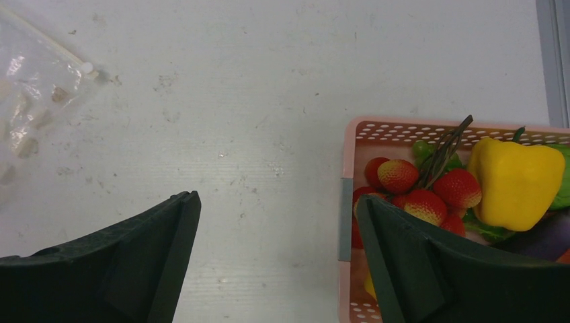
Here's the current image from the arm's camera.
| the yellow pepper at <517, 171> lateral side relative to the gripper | right |
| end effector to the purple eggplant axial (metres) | 0.044 |
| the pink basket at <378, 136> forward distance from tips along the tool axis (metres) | 0.163 |
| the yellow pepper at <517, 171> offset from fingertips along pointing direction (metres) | 0.079 |
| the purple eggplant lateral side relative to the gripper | right |
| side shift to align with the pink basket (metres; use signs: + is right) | 0.117 |
